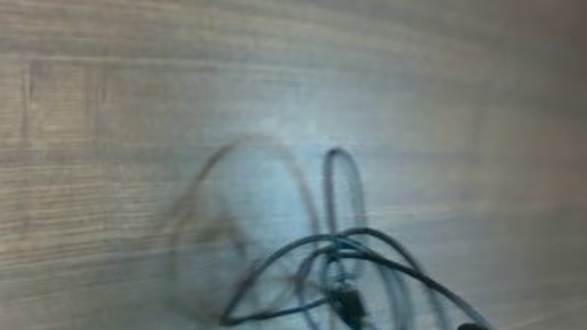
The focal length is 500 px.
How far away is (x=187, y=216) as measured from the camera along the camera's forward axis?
0.285 m

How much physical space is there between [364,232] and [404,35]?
0.152m

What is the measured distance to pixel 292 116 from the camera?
0.329 meters

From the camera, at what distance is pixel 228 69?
0.295 metres

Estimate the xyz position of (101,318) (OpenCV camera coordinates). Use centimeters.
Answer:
(-10.4, 8.4, 25.6)

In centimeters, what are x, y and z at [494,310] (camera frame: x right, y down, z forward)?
(19.2, 14.2, 51.3)

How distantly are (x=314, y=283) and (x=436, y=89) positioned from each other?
18.8 centimetres

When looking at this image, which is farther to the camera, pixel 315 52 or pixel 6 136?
pixel 315 52

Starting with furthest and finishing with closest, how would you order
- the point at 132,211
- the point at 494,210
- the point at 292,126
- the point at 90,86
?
1. the point at 494,210
2. the point at 292,126
3. the point at 132,211
4. the point at 90,86

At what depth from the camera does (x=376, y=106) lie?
1.243 ft

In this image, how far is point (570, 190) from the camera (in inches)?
23.20

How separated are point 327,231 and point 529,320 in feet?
1.051

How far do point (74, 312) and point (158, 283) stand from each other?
4.9 cm

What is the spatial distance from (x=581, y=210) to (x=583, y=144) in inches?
2.96

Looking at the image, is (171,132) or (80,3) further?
(171,132)

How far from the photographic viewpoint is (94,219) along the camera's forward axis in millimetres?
249

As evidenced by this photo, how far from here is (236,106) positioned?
0.985ft

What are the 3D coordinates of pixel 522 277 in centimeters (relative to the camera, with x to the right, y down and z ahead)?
(22.9, 11.5, 54.1)

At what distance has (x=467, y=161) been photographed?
459 millimetres

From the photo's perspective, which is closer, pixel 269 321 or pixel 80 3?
pixel 80 3

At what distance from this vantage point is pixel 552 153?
21.83 inches

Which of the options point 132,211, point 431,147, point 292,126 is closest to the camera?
point 132,211

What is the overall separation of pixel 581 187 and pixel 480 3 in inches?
10.85
